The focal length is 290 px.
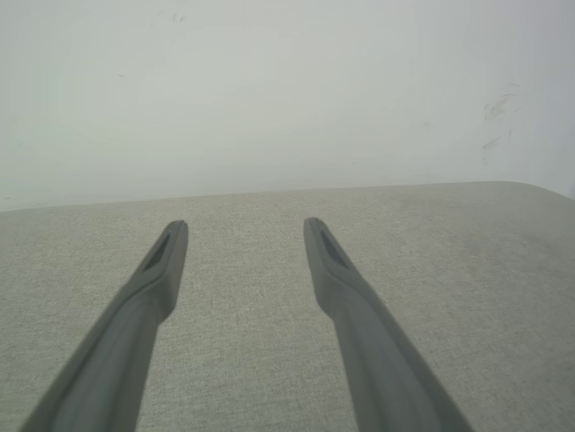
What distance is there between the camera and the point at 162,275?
76mm

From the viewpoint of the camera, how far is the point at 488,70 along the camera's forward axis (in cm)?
66.9

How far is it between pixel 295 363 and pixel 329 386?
0.027 meters

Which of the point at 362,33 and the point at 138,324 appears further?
the point at 362,33

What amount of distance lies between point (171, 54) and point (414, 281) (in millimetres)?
512

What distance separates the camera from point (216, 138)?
1.907ft

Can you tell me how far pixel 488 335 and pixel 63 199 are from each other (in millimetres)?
717

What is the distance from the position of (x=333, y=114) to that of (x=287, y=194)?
0.834 ft

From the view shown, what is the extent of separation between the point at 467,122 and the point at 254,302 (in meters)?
0.714

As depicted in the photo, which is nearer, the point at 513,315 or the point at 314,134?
the point at 513,315

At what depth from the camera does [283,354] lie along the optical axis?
0.226 m

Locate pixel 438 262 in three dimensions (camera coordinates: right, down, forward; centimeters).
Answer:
(16.2, 4.9, 33.3)

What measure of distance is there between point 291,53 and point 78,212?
452mm

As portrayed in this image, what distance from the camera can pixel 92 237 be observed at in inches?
12.90

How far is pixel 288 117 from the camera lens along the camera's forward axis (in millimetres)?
600

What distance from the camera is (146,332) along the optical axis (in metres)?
0.068

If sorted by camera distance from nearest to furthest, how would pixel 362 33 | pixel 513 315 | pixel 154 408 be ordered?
pixel 154 408 → pixel 513 315 → pixel 362 33

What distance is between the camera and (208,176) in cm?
61.9

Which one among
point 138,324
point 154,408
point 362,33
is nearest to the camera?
point 138,324

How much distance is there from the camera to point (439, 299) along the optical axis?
286mm

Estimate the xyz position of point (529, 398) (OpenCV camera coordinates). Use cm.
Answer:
(17.2, 13.0, 22.0)

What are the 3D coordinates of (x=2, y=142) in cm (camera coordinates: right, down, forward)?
(-53.5, -13.7, 48.3)
